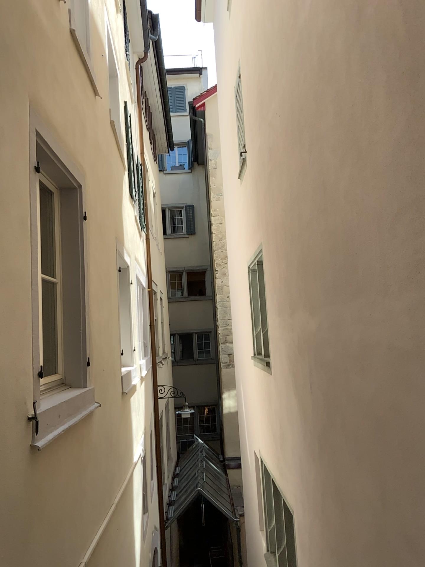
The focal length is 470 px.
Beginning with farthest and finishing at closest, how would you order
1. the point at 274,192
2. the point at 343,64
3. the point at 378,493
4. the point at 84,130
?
the point at 274,192
the point at 84,130
the point at 343,64
the point at 378,493

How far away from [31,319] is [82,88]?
2253 mm

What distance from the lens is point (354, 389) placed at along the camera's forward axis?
8.07ft

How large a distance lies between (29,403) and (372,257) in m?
1.74

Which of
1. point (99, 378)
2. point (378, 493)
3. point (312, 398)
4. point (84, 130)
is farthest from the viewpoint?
point (99, 378)

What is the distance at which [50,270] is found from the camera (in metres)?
3.54

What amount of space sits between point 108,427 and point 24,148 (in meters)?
2.61

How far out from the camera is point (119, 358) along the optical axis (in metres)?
4.90

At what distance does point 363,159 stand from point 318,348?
1422 millimetres

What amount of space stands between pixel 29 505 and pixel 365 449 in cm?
162

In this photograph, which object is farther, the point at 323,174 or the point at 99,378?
the point at 99,378

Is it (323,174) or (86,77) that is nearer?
(323,174)

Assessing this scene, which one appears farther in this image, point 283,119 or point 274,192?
point 274,192

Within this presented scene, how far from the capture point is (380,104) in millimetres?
1894

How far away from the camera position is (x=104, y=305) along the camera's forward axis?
4383mm

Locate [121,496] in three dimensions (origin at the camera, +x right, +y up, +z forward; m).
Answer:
(-0.88, -2.05, 4.52)

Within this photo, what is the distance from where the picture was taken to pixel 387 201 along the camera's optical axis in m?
1.90

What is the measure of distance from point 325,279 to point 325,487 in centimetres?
139

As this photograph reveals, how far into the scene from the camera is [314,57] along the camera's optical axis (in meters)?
2.78

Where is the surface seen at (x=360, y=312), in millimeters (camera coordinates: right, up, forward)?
(723, -149, 2312)

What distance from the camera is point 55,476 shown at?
8.50ft

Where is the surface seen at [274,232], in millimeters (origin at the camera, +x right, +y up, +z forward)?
(583, 470, 4496)

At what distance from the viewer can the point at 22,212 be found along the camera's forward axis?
227 cm
